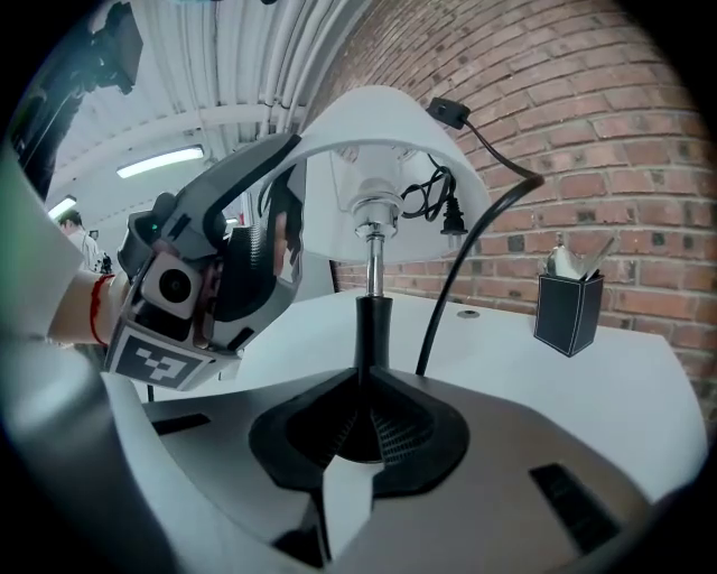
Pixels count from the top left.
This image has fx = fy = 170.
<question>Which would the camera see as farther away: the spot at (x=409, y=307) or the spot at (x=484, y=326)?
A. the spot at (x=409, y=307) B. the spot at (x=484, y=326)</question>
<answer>A</answer>
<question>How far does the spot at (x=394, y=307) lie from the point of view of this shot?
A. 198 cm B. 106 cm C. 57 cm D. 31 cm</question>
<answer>C</answer>
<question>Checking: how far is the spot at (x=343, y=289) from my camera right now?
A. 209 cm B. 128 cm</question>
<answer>B</answer>
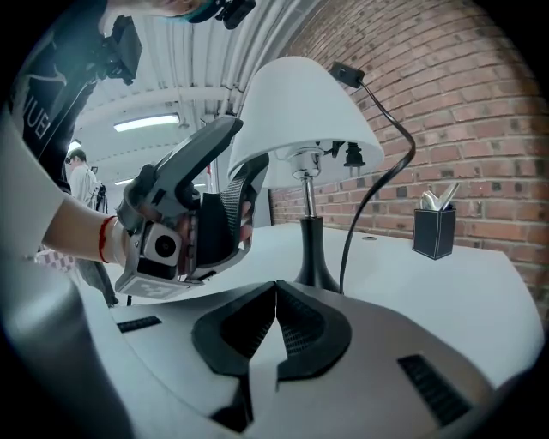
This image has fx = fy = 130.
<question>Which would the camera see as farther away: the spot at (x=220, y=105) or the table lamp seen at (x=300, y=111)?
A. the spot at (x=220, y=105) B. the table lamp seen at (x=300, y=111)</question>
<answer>A</answer>
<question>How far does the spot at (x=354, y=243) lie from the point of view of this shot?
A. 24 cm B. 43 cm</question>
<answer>B</answer>
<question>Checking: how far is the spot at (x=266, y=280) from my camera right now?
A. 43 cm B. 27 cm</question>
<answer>B</answer>
